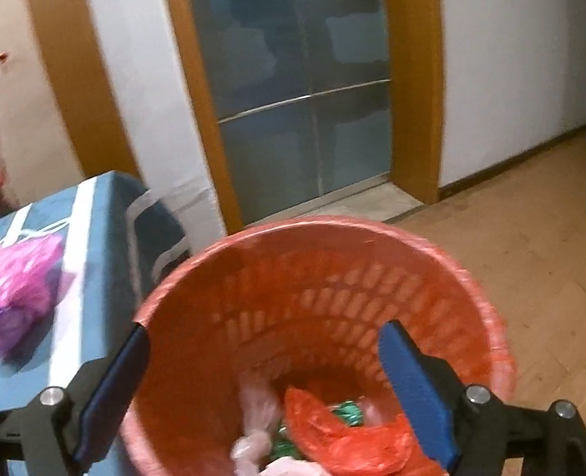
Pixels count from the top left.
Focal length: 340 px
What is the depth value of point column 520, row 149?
roughly 1.83 m
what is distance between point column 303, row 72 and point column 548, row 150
roughly 2.10 m
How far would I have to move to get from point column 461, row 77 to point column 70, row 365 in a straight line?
roughly 1.68 m
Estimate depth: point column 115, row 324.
roughly 0.26 m
